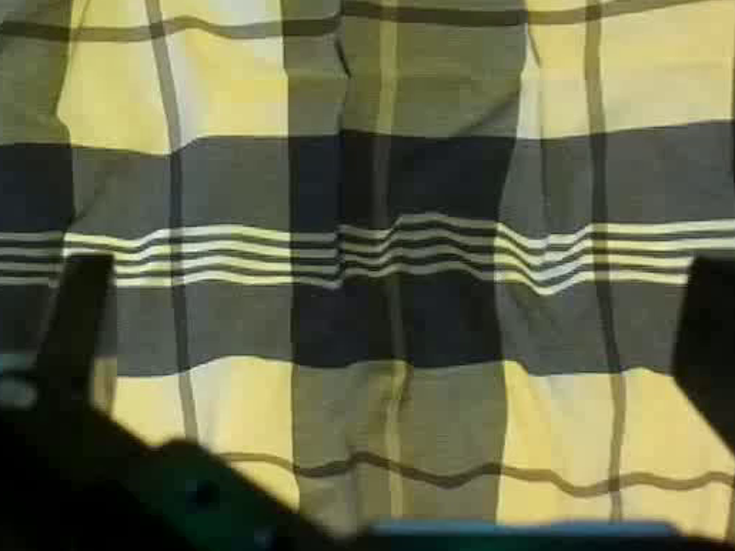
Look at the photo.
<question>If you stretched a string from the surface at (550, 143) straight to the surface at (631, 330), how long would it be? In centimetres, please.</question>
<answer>13.1 centimetres.</answer>
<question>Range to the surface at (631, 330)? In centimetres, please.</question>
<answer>67.9 centimetres.</answer>
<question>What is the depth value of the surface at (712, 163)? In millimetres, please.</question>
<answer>637 millimetres.</answer>
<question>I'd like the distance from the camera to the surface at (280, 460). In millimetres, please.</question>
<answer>726 millimetres.</answer>
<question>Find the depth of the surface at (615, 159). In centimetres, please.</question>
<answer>63.5 centimetres.</answer>
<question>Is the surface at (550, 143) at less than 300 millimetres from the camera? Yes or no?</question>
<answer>No.</answer>
